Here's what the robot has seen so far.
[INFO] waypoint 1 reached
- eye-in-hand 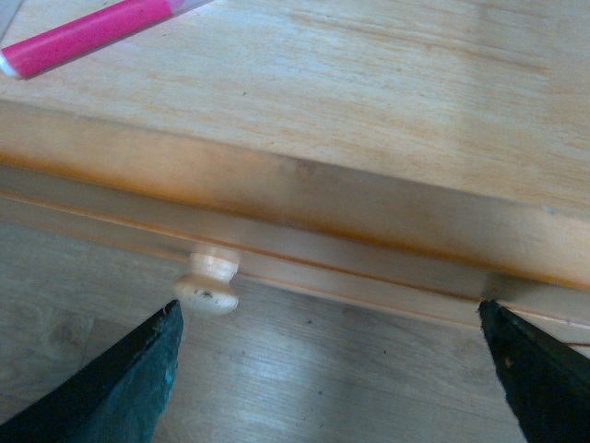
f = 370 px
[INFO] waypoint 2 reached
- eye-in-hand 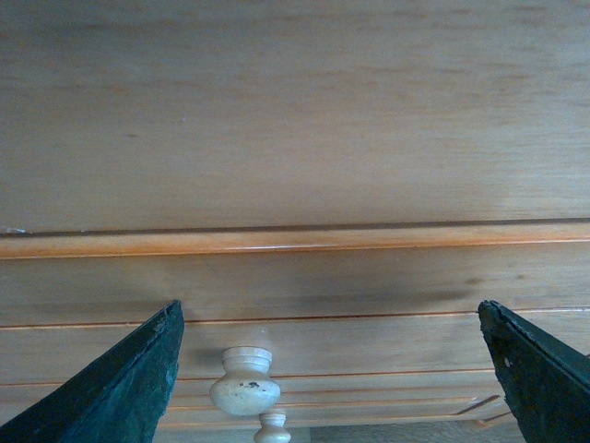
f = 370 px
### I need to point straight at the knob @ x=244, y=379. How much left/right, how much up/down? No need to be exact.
2 cm left and 4 cm down.

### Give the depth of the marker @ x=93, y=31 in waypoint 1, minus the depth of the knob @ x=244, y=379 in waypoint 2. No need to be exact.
7 cm.

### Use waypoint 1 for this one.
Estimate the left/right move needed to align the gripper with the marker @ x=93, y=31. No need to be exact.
11 cm left.

